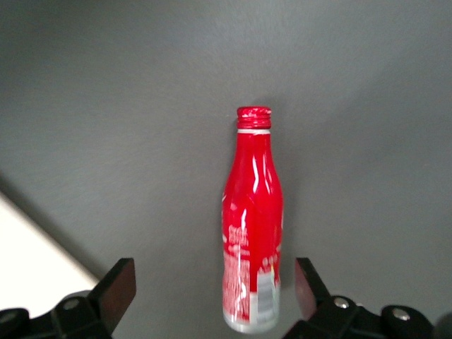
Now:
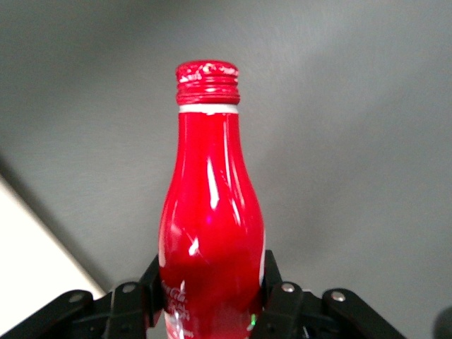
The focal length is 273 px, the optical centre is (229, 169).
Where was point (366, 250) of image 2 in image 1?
[364, 209]
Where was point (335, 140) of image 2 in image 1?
[321, 91]
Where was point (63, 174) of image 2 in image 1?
[30, 154]
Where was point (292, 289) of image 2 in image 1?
on the gripper
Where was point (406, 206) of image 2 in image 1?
[404, 158]
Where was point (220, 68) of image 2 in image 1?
moved
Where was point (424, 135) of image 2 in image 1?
[420, 77]
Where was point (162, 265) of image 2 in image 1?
on the gripper
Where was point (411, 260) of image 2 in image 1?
[413, 216]
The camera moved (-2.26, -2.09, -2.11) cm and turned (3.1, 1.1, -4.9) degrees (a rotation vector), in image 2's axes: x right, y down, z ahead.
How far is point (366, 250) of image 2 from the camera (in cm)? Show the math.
Match in image 1: (364, 209)
Lens distortion: small
Corrected for the turn = (364, 209) rotated by (-3.1, -1.1, 4.9) degrees = (354, 235)
Disparity in y = 235 - 250 = -15 px
Pixels from centre = 235 - 169 = 66 px
Depth = (focal length · move down - pixels from centre · move ahead) / disparity = (273 · (-2.09) - 66 · (-2.11)) / (-15) = (-570.57 - (-139.26)) / (-15) = -431.31 / (-15) = 28.8 cm
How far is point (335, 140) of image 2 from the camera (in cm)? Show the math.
Match in image 1: (321, 91)
Lens distortion: small
Corrected for the turn = (321, 91) rotated by (-3.1, -1.1, 4.9) degrees = (320, 115)
Disparity in y = 115 - 140 = -25 px
Pixels from centre = 115 - 169 = -54 px
Depth = (focal length · move down - pixels from centre · move ahead) / disparity = (273 · (-2.09) - (-54) · (-2.11)) / (-25) = (-570.57 - 113.94) / (-25) = -684.51 / (-25) = 27.4 cm
